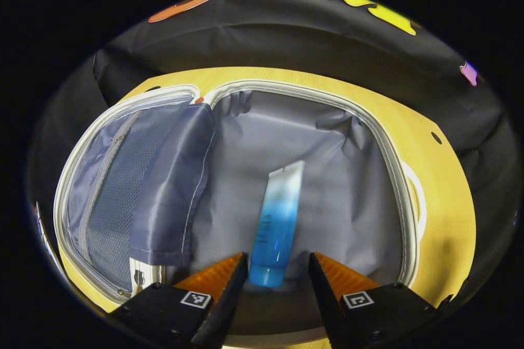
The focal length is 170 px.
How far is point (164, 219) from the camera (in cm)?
8.7
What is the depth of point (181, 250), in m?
0.10
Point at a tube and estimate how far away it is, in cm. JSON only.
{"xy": [272, 245], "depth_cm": 12.3}
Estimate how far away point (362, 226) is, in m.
0.16
